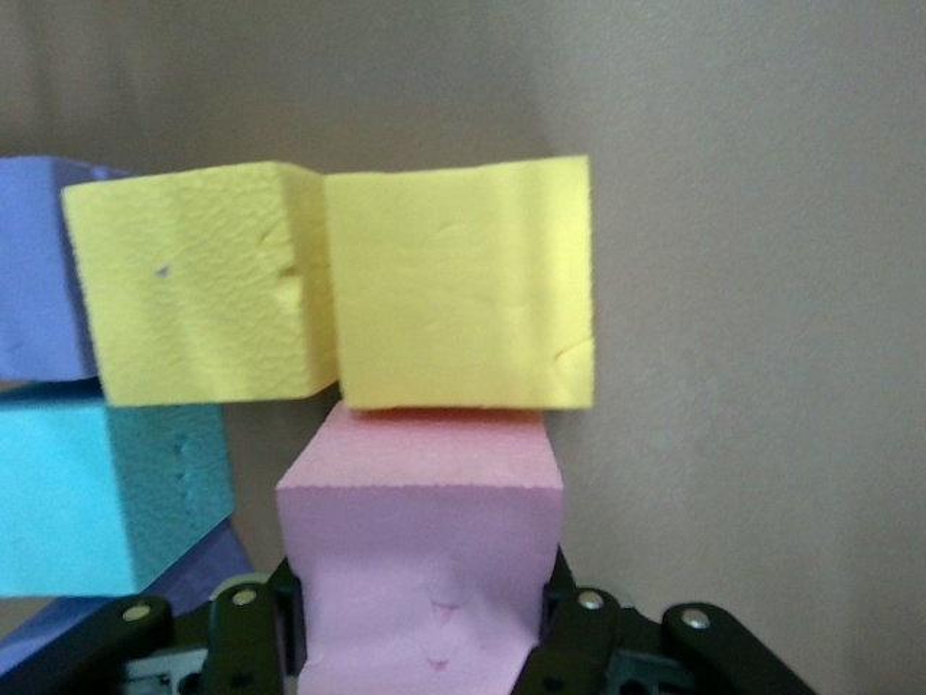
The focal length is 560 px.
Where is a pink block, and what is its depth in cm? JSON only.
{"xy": [423, 514], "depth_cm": 11.6}
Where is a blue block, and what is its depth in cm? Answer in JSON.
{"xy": [47, 346], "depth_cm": 15.1}
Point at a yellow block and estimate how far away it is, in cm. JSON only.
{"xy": [460, 267], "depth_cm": 13.1}
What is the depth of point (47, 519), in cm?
16.1
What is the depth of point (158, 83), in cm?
19.3
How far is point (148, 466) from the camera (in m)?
0.172
